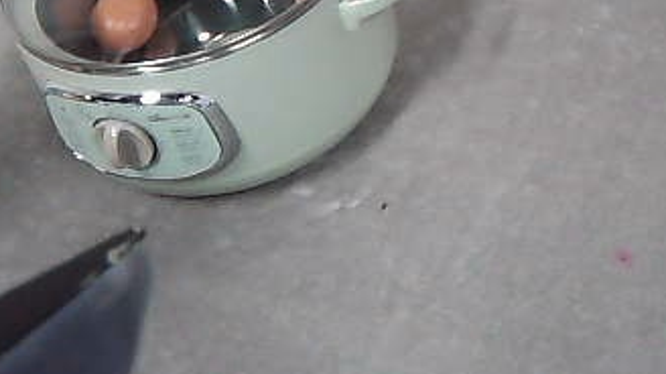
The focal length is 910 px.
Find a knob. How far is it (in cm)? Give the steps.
Position in the image: (126, 145)
Endpoints: (100, 144), (155, 144)
Size in the image = 155 - 100 = 55 px
Real size ≈ 3.3 cm
Depth = focal length * real size / size in the image = 910 * 3.3 / 55 = 54.6 cm
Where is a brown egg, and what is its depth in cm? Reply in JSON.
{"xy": [122, 19], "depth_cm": 63.6}
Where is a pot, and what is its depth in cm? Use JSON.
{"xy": [281, 39], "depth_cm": 53.4}
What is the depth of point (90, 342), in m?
0.108
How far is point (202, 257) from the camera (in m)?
0.588
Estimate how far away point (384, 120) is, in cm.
64.8
